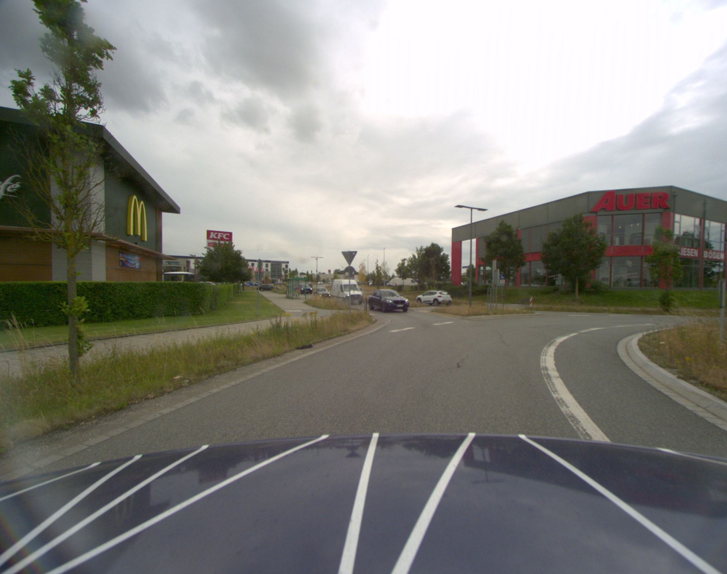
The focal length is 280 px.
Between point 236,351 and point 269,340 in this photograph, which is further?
point 269,340

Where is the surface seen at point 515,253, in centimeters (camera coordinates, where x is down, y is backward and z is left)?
(-370, -3091, -1696)

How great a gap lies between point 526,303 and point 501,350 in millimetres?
24273

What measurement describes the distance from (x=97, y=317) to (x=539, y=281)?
44.2 meters

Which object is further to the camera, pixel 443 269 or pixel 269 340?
pixel 443 269

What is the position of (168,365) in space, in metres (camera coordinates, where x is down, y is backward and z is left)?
(1.46, -5.41, 3.59)

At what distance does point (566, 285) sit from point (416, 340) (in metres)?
32.7

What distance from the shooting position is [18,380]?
4.80m

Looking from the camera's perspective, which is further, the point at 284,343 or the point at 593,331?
the point at 593,331

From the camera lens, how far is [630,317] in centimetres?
1567

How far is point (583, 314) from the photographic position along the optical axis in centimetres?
1866

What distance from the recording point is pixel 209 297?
53.1ft

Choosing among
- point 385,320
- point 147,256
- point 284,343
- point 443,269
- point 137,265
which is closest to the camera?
point 284,343

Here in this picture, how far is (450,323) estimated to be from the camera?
13482mm

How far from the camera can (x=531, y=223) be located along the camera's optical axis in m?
37.0

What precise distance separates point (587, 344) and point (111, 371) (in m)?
10.9

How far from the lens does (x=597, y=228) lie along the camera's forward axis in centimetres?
2997

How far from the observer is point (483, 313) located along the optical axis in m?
16.2

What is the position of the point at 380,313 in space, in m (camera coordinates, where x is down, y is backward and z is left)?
(1.89, -19.97, -1.25)

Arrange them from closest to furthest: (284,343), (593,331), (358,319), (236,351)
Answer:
(236,351) < (284,343) < (593,331) < (358,319)

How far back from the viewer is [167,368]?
17.3 ft

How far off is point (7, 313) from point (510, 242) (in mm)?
35670

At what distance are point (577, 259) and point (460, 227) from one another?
26.4 meters
